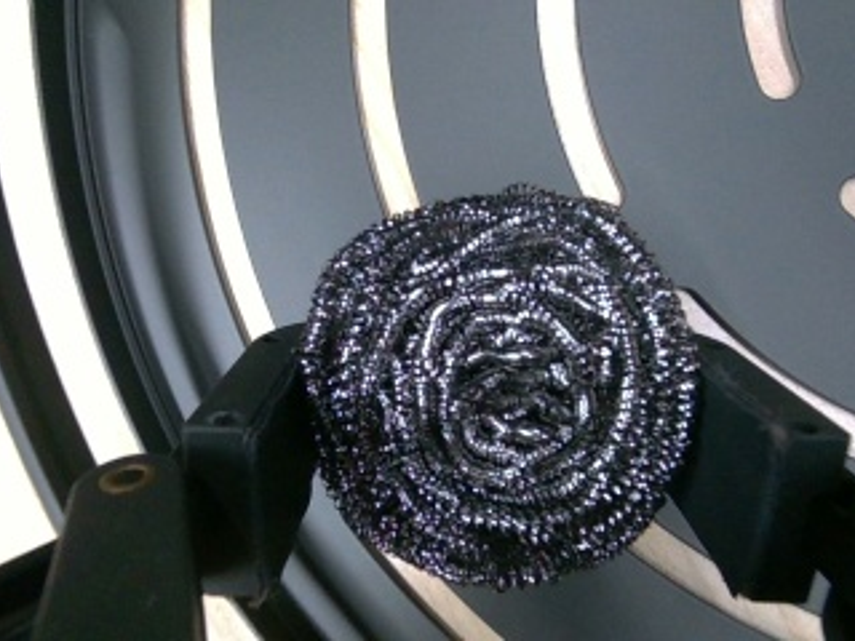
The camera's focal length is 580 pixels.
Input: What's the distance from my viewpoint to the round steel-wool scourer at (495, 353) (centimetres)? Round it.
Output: Maybe 7 centimetres.
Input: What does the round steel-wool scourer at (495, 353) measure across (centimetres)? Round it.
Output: Probably around 5 centimetres.
